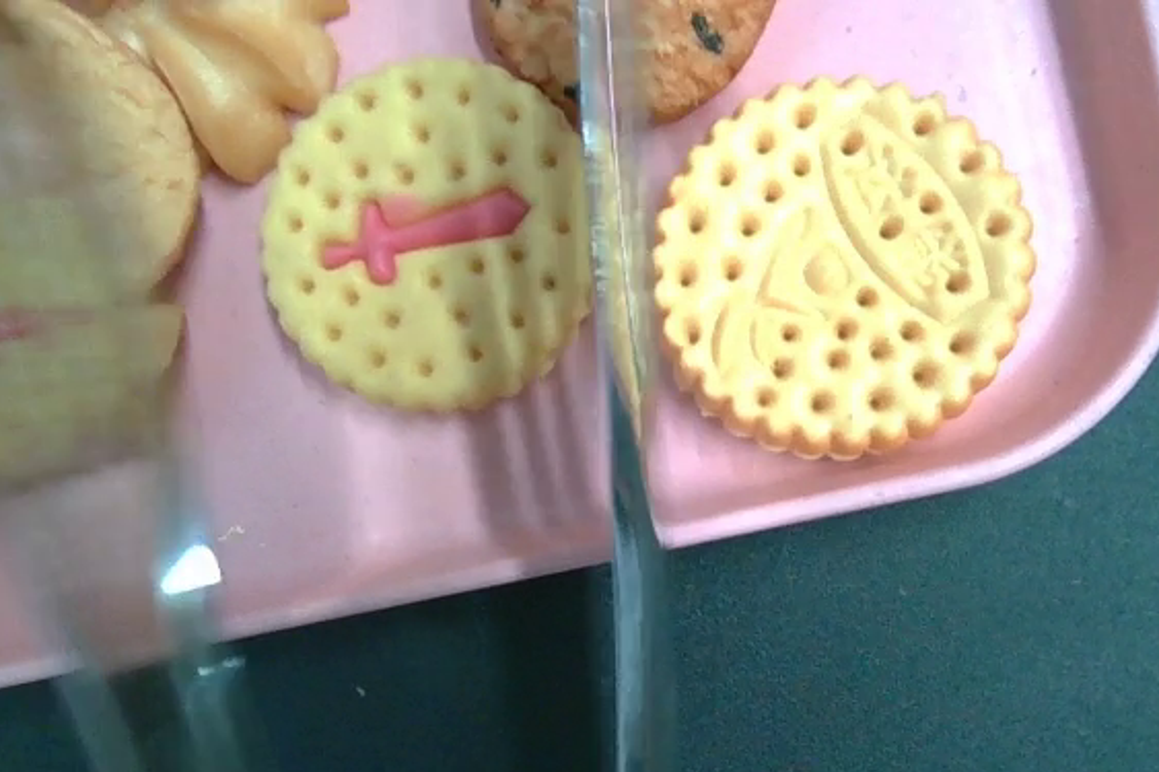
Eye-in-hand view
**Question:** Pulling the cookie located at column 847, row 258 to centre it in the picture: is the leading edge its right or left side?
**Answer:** Left.

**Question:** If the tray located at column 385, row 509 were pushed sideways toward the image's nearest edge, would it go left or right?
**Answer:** Left.

